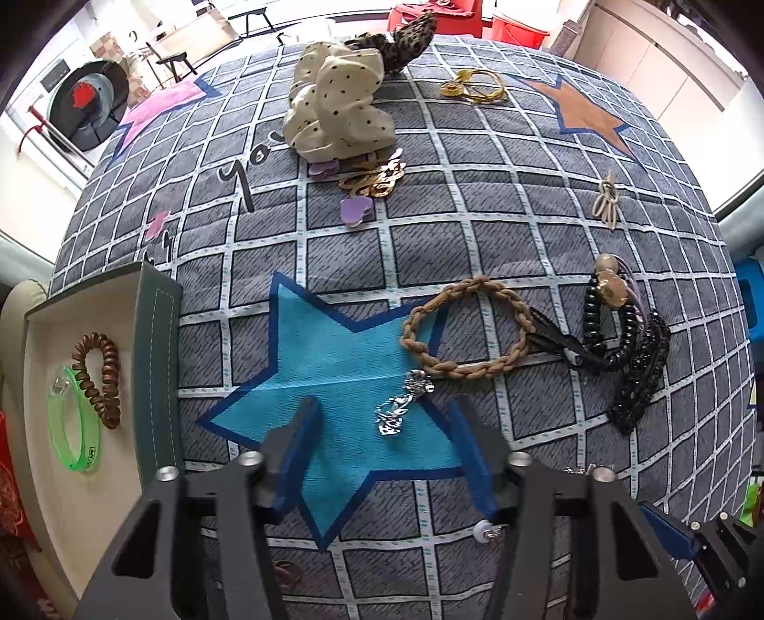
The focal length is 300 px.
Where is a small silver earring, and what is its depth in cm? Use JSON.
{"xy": [399, 408], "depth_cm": 12.5}
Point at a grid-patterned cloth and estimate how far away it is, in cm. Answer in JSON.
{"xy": [430, 248], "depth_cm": 14.4}
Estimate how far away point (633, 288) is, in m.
0.132
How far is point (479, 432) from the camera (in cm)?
9.1
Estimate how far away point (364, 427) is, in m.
0.124
